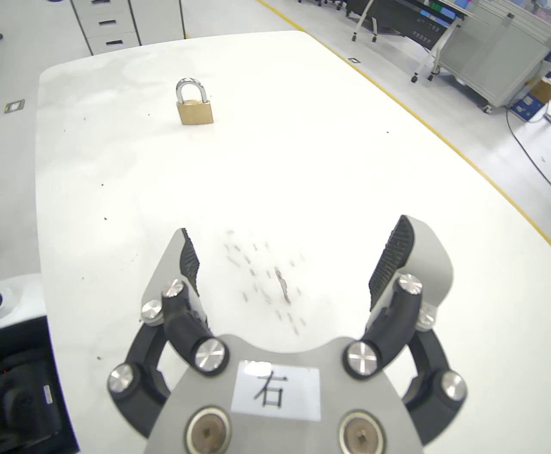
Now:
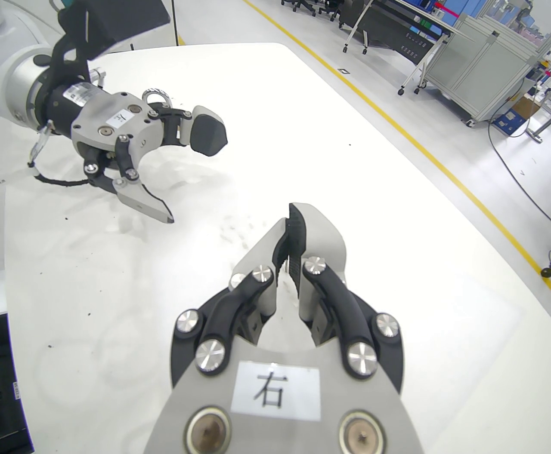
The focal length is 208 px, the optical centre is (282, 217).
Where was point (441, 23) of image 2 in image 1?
[454, 5]
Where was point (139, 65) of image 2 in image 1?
[160, 58]
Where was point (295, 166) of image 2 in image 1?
[334, 156]
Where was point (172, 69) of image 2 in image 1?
[194, 60]
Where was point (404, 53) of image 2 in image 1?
[417, 39]
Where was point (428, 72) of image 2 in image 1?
[442, 57]
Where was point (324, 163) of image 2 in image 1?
[363, 152]
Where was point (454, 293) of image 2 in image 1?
[512, 284]
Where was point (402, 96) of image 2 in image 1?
[416, 83]
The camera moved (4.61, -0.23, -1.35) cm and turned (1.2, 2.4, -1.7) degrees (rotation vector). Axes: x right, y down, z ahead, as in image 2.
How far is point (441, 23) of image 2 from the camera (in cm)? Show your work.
In image 1: (454, 5)
Lens distortion: too large to triangulate
Estimated depth ≈ 189.9 cm
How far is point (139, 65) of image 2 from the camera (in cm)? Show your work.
In image 1: (160, 58)
Lens distortion: too large to triangulate
Estimated depth ≈ 39.6 cm
